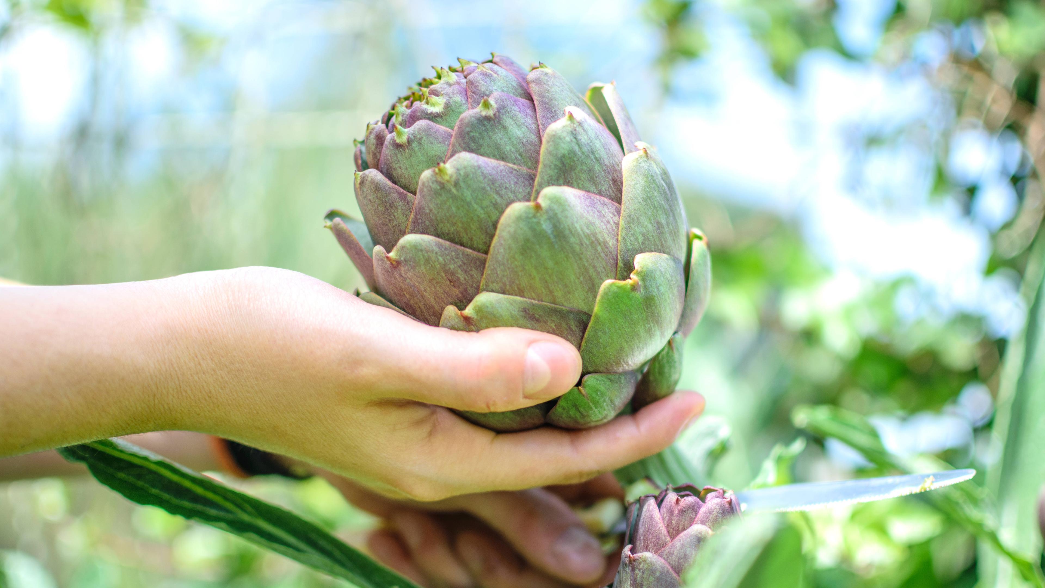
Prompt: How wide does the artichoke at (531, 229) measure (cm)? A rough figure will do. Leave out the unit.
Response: 9

